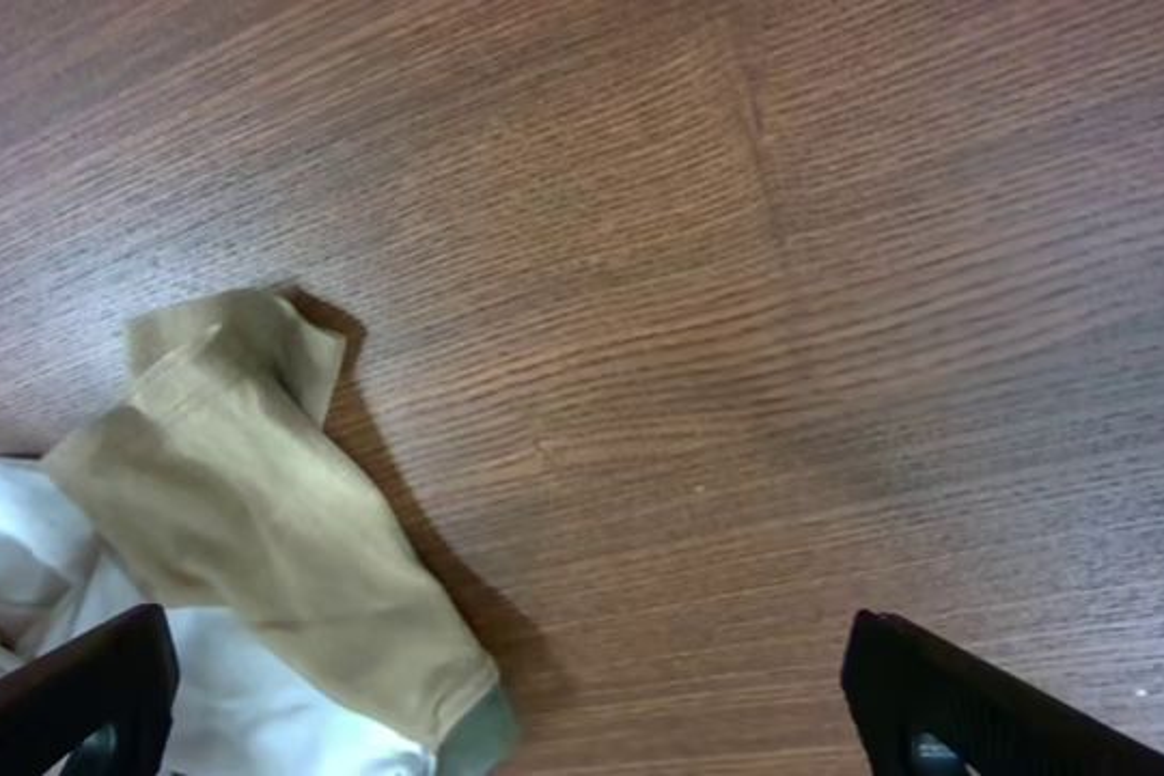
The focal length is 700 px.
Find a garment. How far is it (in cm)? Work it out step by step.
Location: (246, 524)
Edge pixels: (130, 329), (456, 722)
Apparent span = √((456 − 130)² + (722 − 329)²) = 511 px
Real span ≈ 15.6 cm
Depth = focal length × real span ÷ apparent span = 700 × 15.6 ÷ 511 = 21.4 cm
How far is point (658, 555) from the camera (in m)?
0.197
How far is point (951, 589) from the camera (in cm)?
18.3
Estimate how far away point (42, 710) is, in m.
0.068
